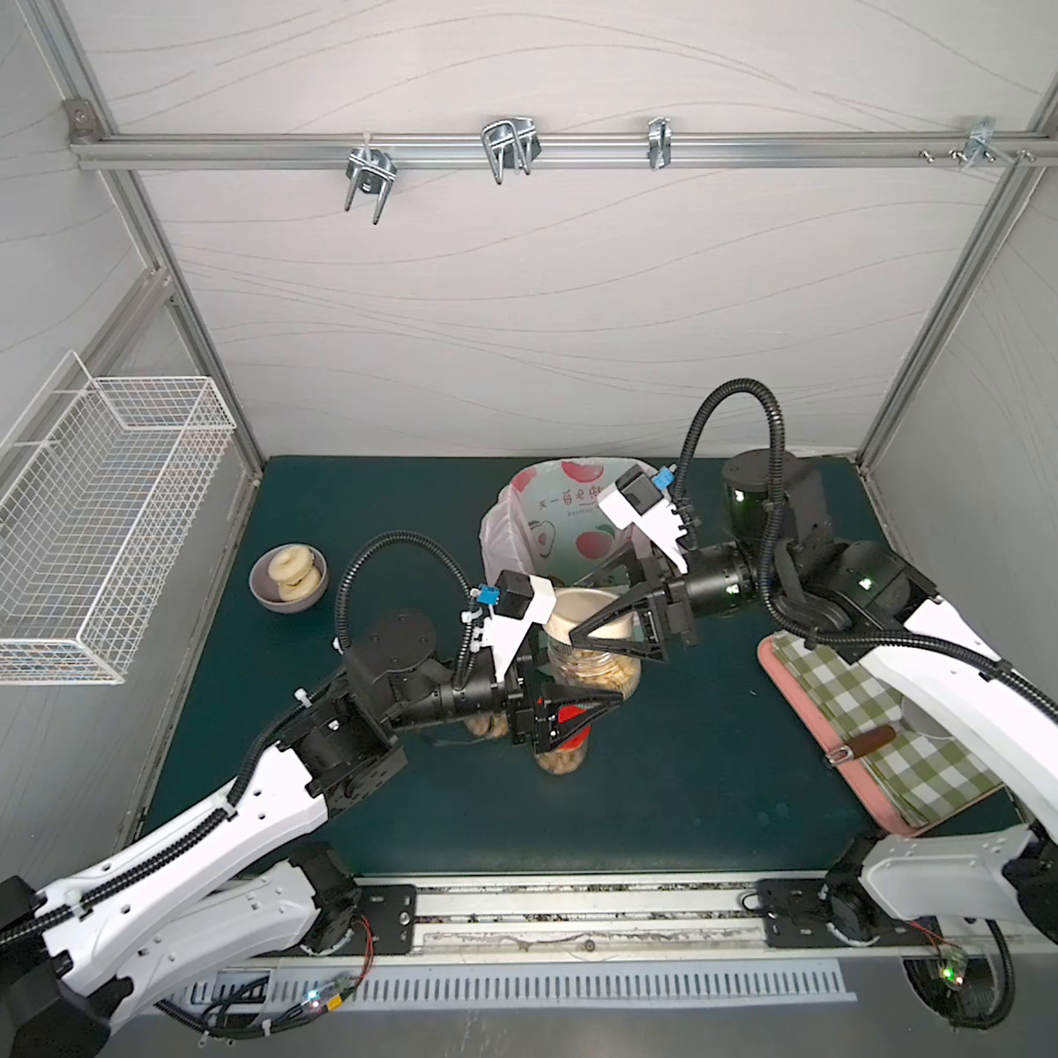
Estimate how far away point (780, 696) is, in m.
0.931
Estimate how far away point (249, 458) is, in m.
1.224
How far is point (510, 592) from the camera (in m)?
0.526
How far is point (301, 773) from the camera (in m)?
0.501
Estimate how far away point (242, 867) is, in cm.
48.0
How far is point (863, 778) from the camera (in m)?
0.859
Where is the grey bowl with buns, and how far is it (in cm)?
(286, 577), 98.3 cm
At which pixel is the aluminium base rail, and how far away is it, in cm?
(506, 919), 76.4 cm
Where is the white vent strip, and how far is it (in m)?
(685, 983), 0.714 m
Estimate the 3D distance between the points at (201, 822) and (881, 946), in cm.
73.2
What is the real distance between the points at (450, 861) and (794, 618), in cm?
55.9
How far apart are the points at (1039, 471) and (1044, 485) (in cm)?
2.2
